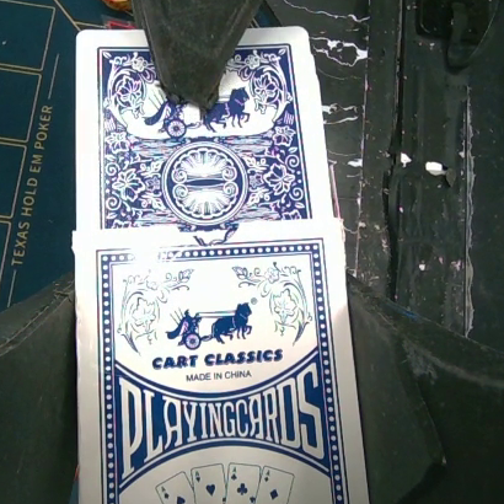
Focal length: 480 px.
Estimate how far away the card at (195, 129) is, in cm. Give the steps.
Physical size ≈ 6.2 cm
Endpoints: (76, 131), (322, 127)
Apparent size = √((322 − 76)² + (131 − 127)²) = 246 px
Distance from the camera = focal length × physical size / apparent size = 480 × 6.2 / 246 = 12.1 cm
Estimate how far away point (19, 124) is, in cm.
38.9
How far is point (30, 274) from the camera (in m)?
0.37
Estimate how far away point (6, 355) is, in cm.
7.9
